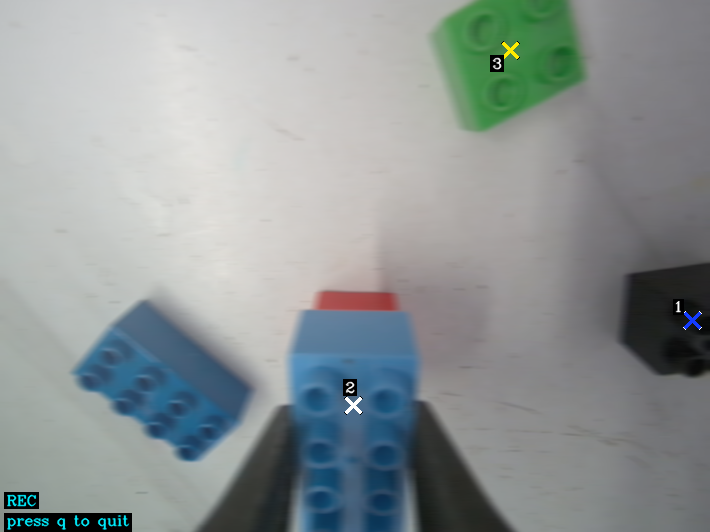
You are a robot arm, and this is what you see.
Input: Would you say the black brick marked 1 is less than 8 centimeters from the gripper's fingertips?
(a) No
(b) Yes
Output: (a) No
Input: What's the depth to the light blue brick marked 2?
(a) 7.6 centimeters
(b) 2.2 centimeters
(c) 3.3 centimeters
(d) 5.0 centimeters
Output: (a) 7.6 centimeters
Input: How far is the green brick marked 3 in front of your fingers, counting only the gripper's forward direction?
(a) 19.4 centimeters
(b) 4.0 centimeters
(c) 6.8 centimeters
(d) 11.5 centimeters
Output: (b) 4.0 centimeters
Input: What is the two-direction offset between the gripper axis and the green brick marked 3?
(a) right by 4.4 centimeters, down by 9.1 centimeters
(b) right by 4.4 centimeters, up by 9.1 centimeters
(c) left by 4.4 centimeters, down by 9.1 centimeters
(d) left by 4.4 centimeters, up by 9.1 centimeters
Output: (b) right by 4.4 centimeters, up by 9.1 centimeters
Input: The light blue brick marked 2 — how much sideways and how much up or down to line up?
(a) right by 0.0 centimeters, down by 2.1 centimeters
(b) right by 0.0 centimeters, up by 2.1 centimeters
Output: (b) right by 0.0 centimeters, up by 2.1 centimeters
